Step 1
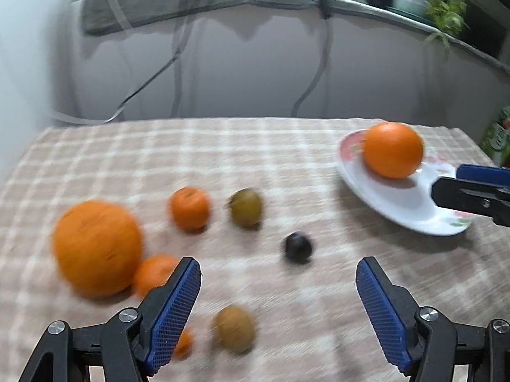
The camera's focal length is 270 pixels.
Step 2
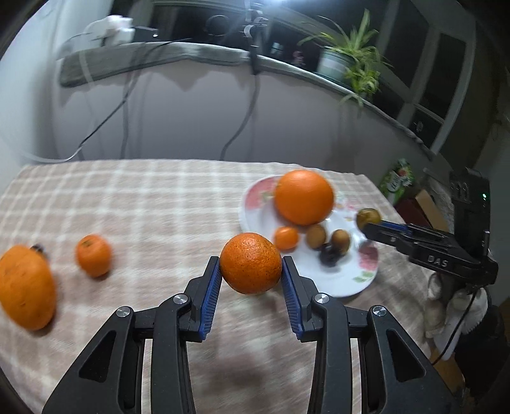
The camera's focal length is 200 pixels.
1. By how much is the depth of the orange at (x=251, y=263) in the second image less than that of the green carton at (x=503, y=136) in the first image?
549mm.
